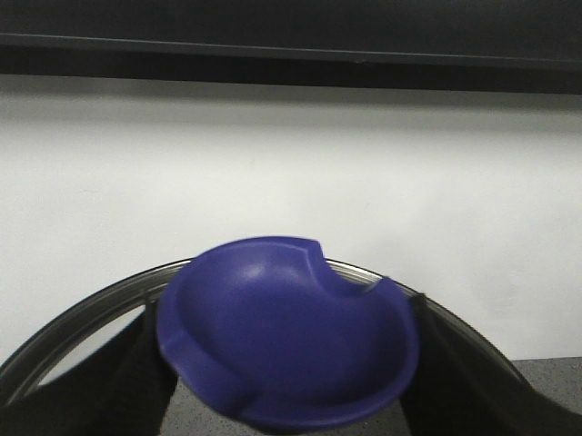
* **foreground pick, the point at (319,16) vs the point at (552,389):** the point at (319,16)
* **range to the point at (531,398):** 3 inches
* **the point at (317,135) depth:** 14 inches
